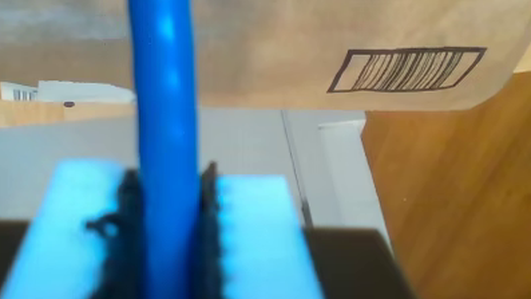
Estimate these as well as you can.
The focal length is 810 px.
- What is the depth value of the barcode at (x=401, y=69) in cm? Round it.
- Maybe 41 cm.
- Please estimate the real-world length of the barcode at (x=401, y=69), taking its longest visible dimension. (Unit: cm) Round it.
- 7 cm or so.
